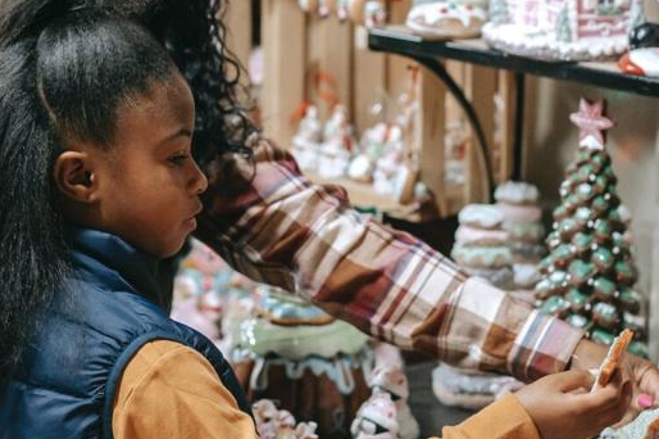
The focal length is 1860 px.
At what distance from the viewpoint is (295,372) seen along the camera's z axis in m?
2.45

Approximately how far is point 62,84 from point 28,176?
0.09 metres

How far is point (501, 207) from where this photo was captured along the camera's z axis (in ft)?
8.72

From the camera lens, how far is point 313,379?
8.06ft

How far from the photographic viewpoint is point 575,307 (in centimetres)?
241

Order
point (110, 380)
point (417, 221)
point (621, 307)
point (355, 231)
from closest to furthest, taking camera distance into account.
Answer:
point (110, 380)
point (355, 231)
point (621, 307)
point (417, 221)

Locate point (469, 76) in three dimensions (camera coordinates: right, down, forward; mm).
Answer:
(213, -217, 2828)

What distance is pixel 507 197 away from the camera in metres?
2.66

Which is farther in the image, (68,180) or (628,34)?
(628,34)

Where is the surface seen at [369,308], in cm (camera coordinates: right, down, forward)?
(4, 10, 205)

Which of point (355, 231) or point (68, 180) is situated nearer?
point (68, 180)

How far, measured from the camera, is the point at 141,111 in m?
1.62

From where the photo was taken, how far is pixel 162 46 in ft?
5.54

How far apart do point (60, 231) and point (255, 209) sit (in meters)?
0.47

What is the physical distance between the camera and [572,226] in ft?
7.98

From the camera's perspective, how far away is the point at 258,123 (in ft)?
7.47

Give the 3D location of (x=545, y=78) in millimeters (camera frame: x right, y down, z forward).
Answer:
(325, -211, 2800)

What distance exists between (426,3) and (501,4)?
0.15 metres

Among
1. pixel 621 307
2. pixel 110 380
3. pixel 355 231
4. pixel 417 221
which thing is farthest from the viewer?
pixel 417 221

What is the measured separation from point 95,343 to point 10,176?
163mm

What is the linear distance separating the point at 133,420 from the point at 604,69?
95 centimetres

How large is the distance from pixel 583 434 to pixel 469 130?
4.36 feet

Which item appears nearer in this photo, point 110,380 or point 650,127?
point 110,380
